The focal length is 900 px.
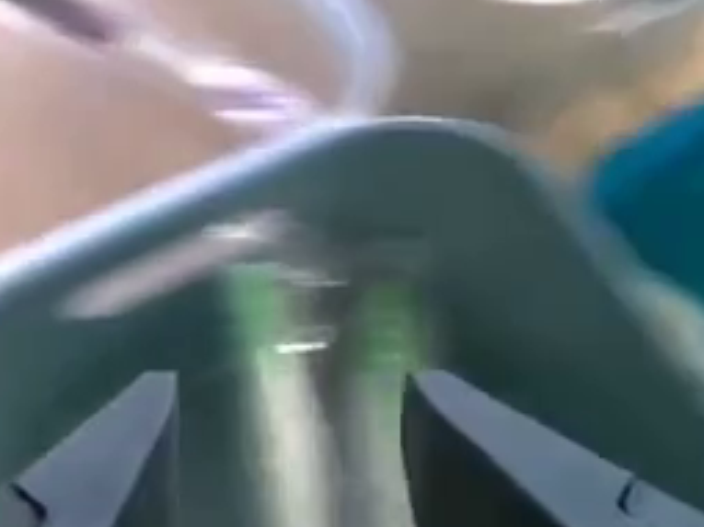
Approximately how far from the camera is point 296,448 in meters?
0.186

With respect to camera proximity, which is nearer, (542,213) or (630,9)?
(542,213)

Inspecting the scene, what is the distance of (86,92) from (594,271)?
6.38 inches

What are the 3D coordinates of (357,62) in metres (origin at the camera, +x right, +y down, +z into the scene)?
(0.001, -0.048, 0.212)

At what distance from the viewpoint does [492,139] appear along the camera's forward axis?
0.187m

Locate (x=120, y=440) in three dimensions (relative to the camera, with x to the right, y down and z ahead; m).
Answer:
(-0.022, 0.016, 0.081)

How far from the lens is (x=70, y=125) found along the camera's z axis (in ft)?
0.856

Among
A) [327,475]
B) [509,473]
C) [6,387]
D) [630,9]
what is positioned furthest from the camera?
[630,9]

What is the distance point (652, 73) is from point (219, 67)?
0.470 ft

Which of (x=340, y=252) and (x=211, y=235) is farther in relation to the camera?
(x=340, y=252)

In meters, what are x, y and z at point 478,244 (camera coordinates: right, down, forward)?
(0.027, -0.004, 0.206)

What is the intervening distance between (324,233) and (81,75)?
0.114 metres

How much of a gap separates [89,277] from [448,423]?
100mm

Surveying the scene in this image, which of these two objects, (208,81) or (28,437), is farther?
(208,81)

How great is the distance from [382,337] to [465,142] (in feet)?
0.199

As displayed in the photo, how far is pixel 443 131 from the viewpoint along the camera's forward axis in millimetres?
186

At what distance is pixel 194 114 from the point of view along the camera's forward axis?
0.878 ft

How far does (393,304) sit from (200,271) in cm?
5.7

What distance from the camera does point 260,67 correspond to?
275mm

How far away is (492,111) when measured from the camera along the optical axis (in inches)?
10.08

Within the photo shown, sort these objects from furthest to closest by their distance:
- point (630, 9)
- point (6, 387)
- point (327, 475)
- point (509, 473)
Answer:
point (630, 9)
point (327, 475)
point (6, 387)
point (509, 473)

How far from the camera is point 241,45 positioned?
277 mm

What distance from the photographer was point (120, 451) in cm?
7.8
